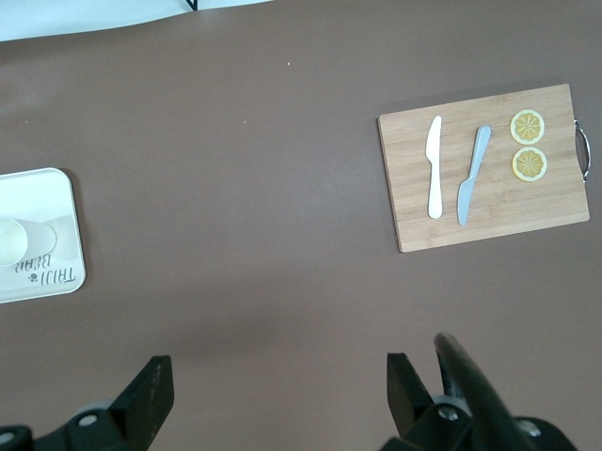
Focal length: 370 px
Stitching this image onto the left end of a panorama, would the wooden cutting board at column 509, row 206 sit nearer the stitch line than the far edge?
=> yes
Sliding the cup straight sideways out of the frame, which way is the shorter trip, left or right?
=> left
